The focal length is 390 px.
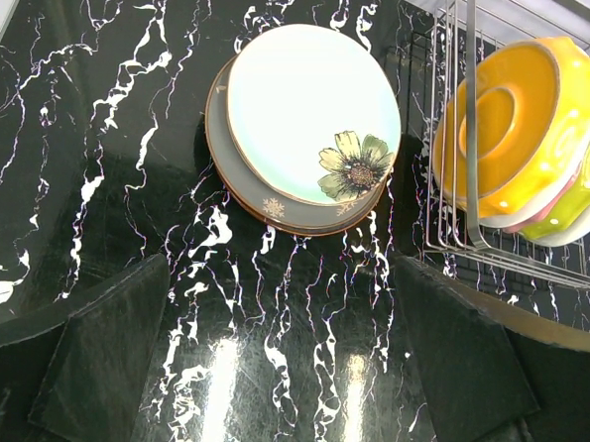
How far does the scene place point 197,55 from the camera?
42.6 centimetres

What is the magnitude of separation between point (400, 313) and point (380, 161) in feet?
0.58

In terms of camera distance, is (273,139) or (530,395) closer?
(530,395)

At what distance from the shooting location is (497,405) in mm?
83

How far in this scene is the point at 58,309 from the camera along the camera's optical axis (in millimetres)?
92

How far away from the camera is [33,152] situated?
0.34 meters

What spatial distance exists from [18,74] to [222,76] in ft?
0.62

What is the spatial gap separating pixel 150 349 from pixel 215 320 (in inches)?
9.69

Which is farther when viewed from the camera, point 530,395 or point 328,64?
point 328,64

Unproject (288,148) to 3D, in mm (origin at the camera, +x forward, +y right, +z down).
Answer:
(392, -7, -74)

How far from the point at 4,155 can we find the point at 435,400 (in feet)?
1.26

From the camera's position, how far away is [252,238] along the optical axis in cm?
40.3

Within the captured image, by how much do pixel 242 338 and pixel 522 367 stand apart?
1.075 ft

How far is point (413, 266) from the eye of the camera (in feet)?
0.45

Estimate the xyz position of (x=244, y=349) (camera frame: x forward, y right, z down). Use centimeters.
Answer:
(37.4, -4.9, 12.4)

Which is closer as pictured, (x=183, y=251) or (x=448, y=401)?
(x=448, y=401)

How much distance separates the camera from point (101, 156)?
0.36 metres

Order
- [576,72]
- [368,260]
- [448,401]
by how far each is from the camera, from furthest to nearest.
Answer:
[368,260]
[576,72]
[448,401]

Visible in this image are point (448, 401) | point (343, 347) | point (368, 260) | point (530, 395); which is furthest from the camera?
point (368, 260)

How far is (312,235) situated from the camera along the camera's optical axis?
1.309 ft

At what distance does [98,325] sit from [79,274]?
279mm

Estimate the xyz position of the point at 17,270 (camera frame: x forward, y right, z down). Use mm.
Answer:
(318, -233, 41)

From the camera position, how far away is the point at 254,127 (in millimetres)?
372
